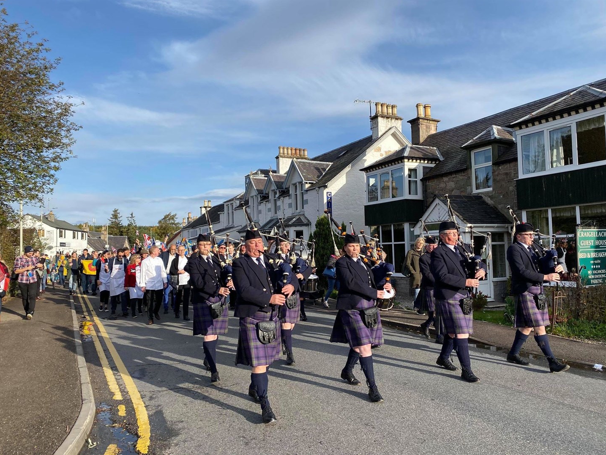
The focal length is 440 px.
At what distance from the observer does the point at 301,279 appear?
7676 mm

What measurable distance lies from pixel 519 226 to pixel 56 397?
6937mm

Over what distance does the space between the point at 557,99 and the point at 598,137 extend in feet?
18.9

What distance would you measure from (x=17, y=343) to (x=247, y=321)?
6.41 metres

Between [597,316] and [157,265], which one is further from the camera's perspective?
[157,265]

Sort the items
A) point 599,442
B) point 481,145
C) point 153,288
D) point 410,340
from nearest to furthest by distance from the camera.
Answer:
1. point 599,442
2. point 410,340
3. point 153,288
4. point 481,145

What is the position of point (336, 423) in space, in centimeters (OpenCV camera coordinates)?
(34, 202, 456)

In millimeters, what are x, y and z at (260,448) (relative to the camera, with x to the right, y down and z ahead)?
(-383, 2010, 4035)

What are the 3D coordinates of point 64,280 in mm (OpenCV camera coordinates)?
(-17691, 3973, 32858)

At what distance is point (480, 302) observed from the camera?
43.8 ft

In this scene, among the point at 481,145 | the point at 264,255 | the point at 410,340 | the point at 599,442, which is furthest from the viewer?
the point at 481,145

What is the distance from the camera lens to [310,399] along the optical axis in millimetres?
5305

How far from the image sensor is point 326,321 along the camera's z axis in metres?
11.2

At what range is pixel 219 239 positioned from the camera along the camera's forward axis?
39681 millimetres

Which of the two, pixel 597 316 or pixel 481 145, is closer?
pixel 597 316

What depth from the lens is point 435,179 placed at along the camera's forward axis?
1955cm

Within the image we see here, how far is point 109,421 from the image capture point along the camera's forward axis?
4.92m

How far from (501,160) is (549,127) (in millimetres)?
2281

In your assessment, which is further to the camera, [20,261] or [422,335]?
[20,261]

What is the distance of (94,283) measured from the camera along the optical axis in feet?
68.5

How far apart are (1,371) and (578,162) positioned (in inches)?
603

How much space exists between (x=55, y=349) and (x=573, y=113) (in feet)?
49.5

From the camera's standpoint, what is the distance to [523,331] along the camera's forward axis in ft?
21.9
